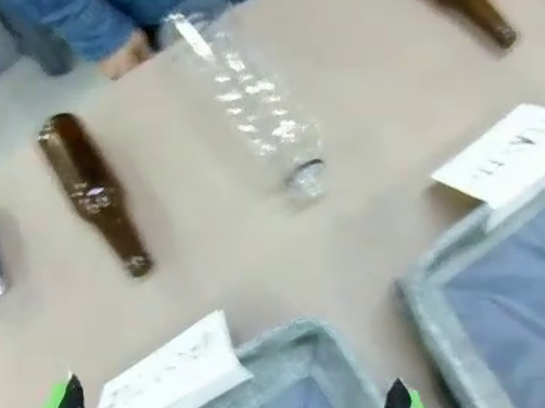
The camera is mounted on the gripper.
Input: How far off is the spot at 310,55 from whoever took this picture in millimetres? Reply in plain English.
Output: 561 mm or so.
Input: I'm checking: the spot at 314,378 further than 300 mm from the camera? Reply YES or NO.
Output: YES.
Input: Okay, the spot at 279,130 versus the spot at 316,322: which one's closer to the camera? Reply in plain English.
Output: The spot at 316,322, by the look of it.
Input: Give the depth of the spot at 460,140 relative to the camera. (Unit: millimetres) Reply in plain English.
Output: Roughly 507 mm.
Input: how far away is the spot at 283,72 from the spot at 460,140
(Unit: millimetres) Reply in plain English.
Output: It comes to 193 mm.
